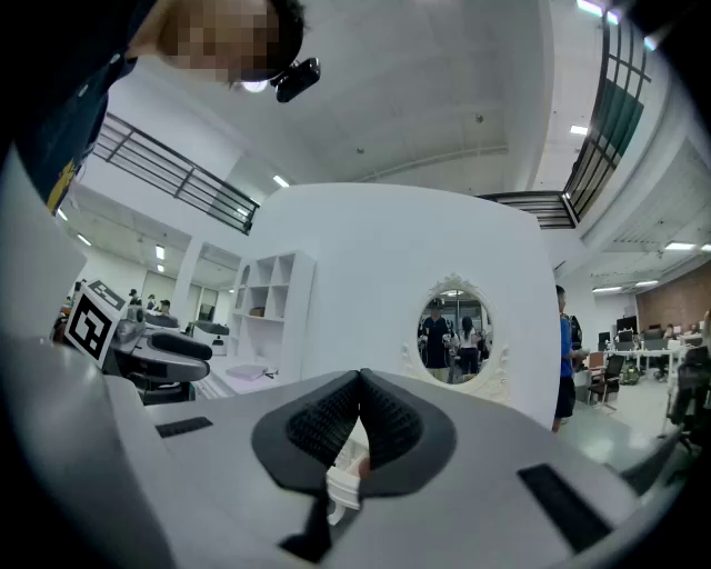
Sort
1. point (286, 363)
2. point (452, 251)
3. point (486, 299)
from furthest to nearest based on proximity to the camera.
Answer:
point (286, 363) → point (452, 251) → point (486, 299)

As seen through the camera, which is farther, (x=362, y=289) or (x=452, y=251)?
(x=362, y=289)

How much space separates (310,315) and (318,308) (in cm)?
11.6

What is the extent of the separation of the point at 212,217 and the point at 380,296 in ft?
13.973

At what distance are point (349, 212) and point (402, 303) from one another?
46.42 inches

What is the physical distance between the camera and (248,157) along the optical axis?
423.5 centimetres

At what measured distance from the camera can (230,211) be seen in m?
3.484

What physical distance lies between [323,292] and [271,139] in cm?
538.6

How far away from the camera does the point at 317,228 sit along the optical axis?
1.988 m

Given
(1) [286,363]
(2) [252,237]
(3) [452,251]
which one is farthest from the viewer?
(2) [252,237]

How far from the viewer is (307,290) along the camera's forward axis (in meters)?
1.679

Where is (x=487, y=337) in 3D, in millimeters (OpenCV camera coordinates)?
(797, 329, 849)

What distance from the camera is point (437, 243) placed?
3.885 ft

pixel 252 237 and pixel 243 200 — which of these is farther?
pixel 243 200

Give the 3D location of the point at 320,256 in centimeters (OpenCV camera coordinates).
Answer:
(-39.7, -30.0, 180.0)

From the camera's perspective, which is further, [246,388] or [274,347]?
[274,347]

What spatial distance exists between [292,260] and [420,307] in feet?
4.357

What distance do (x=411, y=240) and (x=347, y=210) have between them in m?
0.895

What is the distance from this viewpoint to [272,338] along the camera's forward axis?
168.0 cm

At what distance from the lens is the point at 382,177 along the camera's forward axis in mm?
5283

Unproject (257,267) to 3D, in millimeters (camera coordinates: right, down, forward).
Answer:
(-1271, -207, 1956)

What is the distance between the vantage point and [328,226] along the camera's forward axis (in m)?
1.893

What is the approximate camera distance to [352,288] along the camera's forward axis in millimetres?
1457
